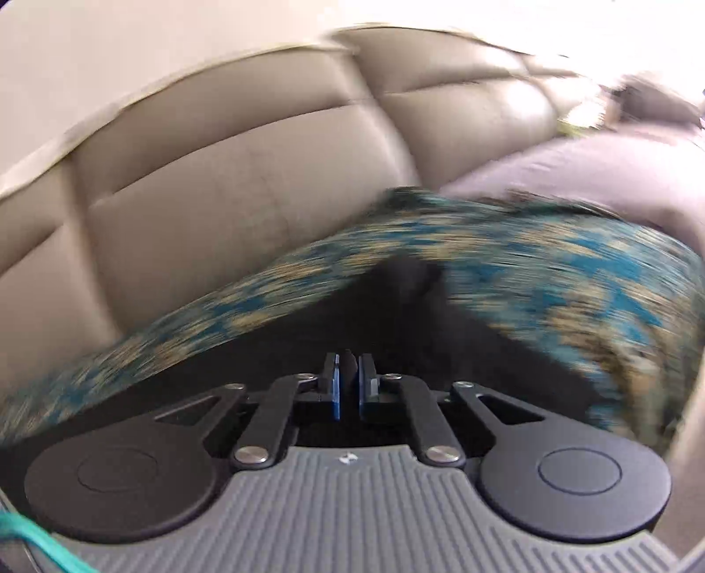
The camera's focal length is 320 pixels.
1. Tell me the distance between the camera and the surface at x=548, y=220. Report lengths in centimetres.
31.2 centimeters.
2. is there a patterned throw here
Yes.
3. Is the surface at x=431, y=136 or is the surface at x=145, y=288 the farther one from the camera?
The surface at x=431, y=136.
